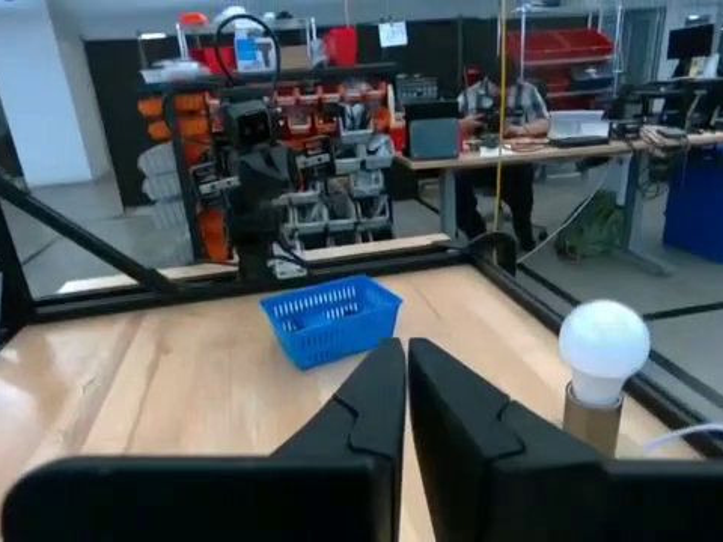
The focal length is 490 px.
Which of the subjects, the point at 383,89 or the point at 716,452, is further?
the point at 383,89

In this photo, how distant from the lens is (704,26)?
4681 mm

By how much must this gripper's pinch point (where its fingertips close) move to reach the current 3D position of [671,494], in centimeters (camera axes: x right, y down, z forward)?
(1.3, -0.4, -7.4)

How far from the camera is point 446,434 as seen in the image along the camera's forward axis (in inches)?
2.80

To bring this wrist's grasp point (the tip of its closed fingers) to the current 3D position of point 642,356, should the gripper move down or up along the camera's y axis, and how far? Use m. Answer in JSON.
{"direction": "down", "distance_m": 0.039}

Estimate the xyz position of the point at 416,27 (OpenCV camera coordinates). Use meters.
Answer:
(0.540, -2.388, 4.827)

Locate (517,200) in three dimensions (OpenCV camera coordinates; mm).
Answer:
(946, -424, 2984)

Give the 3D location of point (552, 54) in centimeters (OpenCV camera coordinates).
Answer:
(190.2, -215.6, 490.7)

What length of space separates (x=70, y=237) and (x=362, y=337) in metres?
0.491

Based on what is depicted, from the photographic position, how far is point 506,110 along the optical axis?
3.042 m

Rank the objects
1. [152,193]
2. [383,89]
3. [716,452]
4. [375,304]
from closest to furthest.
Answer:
1. [716,452]
2. [375,304]
3. [383,89]
4. [152,193]

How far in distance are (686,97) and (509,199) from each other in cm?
220.3

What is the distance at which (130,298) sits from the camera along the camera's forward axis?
2.556 feet

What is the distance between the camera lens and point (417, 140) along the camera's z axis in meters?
2.519

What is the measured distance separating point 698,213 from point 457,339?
327.0cm

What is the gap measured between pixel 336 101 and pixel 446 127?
0.574 m

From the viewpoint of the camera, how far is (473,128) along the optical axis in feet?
9.446

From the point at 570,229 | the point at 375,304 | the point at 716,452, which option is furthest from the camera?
the point at 570,229

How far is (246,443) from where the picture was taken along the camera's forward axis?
1.517 feet

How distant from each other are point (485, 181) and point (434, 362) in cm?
303.8

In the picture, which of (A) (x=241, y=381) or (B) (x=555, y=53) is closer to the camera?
(A) (x=241, y=381)

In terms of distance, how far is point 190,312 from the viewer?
75.3 centimetres

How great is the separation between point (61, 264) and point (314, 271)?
3.124m

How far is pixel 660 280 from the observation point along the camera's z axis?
9.490 ft

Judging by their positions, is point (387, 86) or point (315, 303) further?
point (387, 86)

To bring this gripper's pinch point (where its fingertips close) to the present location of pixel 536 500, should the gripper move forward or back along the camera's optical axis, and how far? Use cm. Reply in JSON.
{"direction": "back", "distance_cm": 6.4}

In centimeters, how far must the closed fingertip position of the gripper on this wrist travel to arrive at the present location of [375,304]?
55.0
